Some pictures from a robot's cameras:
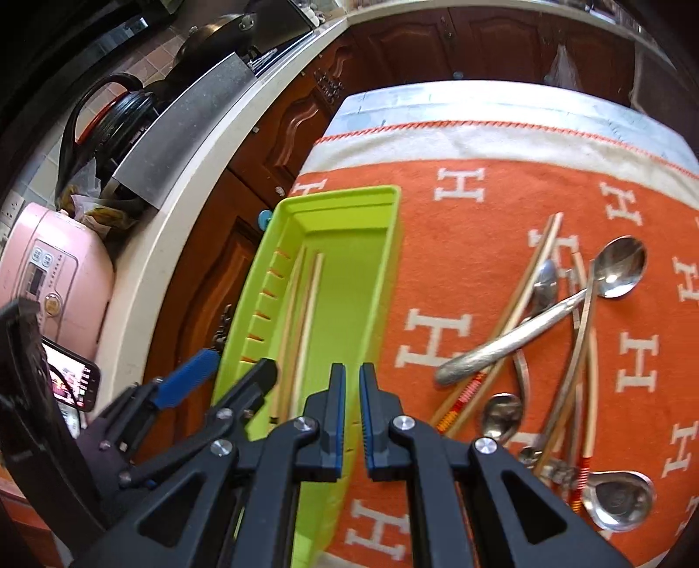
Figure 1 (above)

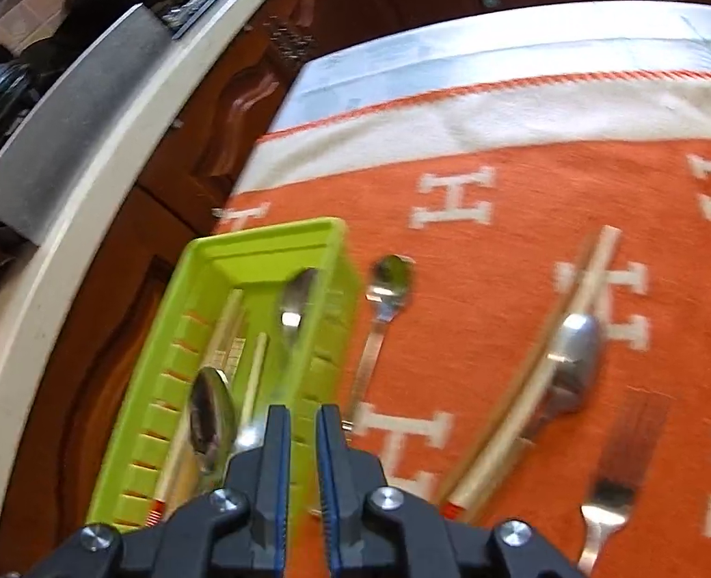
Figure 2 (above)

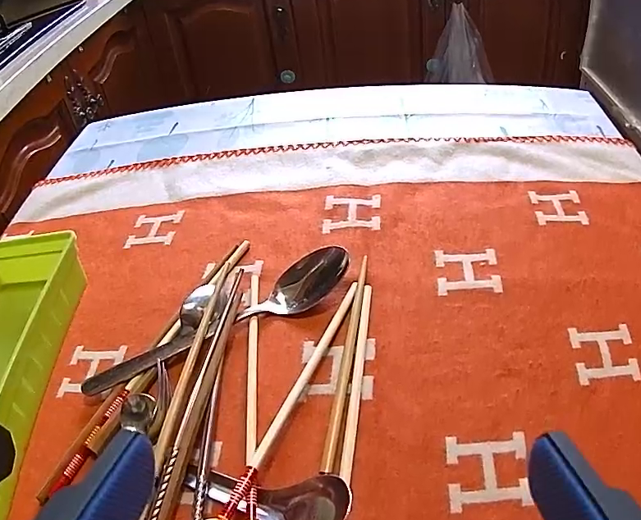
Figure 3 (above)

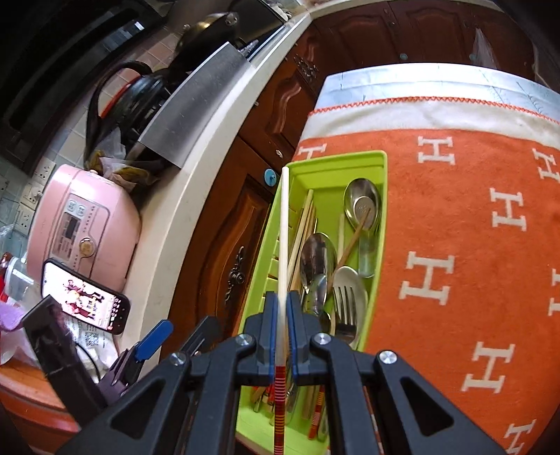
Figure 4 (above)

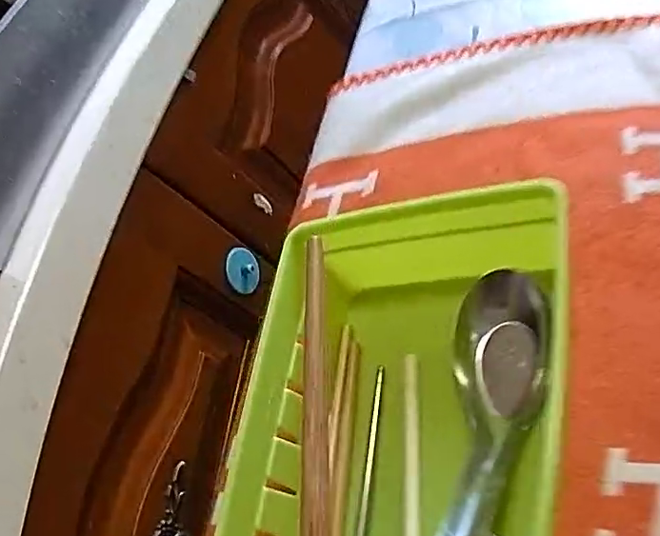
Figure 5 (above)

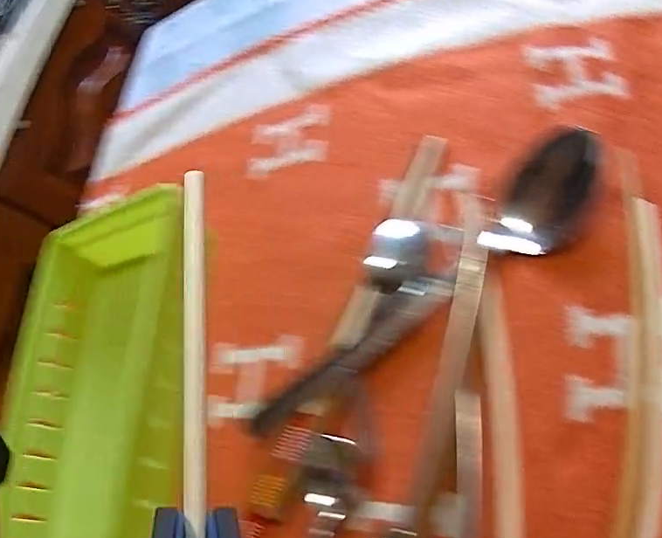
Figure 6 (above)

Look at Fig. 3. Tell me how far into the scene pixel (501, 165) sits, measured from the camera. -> 43.4 centimeters.
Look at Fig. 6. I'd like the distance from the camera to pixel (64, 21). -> 55.8 centimeters.
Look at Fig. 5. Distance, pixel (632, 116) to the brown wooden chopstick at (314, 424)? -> 21.1 centimeters.
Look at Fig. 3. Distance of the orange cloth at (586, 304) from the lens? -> 31.2 centimeters.
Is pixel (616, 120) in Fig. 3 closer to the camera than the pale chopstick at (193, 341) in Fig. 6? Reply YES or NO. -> NO.
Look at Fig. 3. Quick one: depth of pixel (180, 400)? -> 28.7 centimeters.
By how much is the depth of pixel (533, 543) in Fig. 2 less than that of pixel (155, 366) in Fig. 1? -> 19.3 centimeters.
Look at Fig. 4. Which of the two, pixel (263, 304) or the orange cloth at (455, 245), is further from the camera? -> Pixel (263, 304).
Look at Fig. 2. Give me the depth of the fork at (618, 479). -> 13.1 centimeters.
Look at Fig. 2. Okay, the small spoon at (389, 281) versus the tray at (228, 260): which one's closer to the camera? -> The small spoon.
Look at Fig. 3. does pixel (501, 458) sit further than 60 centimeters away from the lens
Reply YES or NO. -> NO.
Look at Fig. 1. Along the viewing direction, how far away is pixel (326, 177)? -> 29.2 centimeters.
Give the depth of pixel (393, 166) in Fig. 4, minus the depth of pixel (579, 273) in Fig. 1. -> 6.3 centimeters.
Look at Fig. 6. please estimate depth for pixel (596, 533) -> 15.8 centimeters.
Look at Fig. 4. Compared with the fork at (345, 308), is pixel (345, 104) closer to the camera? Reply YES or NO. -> NO.
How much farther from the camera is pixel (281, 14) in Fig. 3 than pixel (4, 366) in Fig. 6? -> 67.6 centimeters.
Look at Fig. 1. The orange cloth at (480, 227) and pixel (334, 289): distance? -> 13.5 centimeters.
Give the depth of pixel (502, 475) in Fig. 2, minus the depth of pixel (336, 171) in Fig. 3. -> -29.9 centimeters.
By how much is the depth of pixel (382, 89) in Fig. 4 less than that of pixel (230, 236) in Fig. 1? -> 10.1 centimeters.
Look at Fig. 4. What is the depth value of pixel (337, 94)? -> 31.6 centimeters.
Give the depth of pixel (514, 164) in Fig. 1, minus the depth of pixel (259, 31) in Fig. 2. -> -36.0 centimeters.
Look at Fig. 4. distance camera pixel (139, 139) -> 24.1 centimeters.
